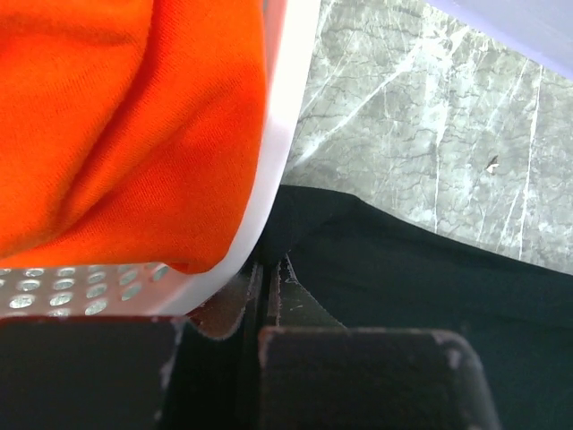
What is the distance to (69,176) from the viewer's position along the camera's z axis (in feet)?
0.233

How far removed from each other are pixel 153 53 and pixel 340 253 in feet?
0.555

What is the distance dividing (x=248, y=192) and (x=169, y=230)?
0.079ft

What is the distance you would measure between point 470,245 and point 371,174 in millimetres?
110

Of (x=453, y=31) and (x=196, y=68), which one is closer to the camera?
(x=196, y=68)

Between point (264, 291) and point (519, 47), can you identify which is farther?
point (519, 47)

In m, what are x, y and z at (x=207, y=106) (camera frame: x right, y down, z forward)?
(-0.019, -0.027, 0.083)

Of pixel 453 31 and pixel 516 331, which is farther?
pixel 516 331

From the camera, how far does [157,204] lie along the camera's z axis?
88 mm

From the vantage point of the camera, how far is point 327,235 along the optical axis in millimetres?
216

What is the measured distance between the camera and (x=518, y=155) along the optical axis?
0.926 feet

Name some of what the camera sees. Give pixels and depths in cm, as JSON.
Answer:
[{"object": "black cloth", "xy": [421, 278], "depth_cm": 24.4}]

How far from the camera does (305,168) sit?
0.700 ft

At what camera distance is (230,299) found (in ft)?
0.300

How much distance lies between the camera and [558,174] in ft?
0.997

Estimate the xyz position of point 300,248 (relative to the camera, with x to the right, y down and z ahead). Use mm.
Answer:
(9, 18, 208)

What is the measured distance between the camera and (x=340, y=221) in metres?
0.219

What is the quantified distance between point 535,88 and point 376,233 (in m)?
0.191
